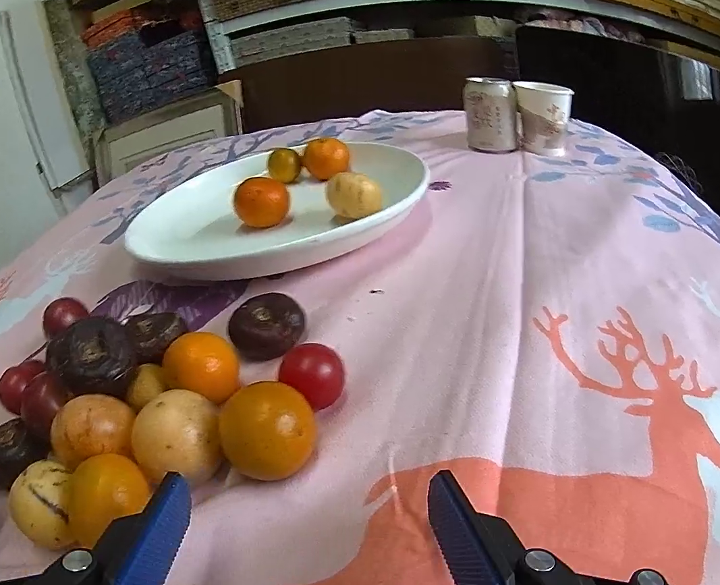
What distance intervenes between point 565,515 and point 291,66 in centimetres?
136.5

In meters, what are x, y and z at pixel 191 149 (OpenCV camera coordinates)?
(-0.302, -0.281, 0.707)

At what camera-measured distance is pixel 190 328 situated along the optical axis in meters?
0.242

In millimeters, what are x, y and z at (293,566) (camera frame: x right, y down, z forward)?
(-20, 88, 113)

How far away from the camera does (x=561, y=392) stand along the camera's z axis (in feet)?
0.540

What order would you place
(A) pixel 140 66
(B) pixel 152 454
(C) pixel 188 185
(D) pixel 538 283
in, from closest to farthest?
(B) pixel 152 454 → (D) pixel 538 283 → (C) pixel 188 185 → (A) pixel 140 66

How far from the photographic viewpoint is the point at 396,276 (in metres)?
0.256

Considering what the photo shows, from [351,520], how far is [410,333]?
0.339 feet

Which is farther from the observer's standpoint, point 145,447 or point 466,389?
point 466,389

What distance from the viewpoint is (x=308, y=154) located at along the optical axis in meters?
0.395

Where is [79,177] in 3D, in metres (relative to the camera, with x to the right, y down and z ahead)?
(-1.078, -0.518, 1.345)

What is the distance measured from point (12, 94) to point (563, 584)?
5.781 feet

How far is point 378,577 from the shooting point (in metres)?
0.108

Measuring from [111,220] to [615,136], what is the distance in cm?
72.0

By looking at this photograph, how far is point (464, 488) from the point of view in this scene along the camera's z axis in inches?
5.23

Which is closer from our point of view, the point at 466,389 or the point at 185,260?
the point at 466,389

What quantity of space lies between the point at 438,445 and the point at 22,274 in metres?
0.501

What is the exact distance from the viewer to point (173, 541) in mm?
86

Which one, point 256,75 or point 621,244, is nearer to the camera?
point 621,244

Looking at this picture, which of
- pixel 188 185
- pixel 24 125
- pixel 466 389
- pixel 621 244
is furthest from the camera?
pixel 24 125

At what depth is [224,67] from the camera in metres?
1.237

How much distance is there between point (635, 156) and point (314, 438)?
51.2 centimetres

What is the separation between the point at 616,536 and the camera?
106 mm
